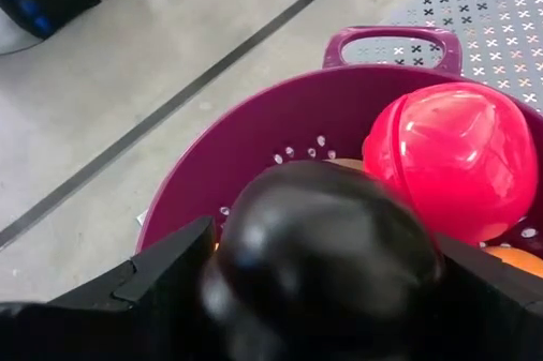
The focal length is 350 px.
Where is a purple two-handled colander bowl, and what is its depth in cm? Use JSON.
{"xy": [248, 146], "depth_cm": 15.1}
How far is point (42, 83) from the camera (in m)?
2.038
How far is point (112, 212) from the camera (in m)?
1.456
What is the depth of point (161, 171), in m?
1.500
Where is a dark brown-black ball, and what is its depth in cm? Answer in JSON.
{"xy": [324, 265], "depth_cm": 6.2}
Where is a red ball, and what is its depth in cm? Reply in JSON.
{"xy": [454, 159], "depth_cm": 9.7}
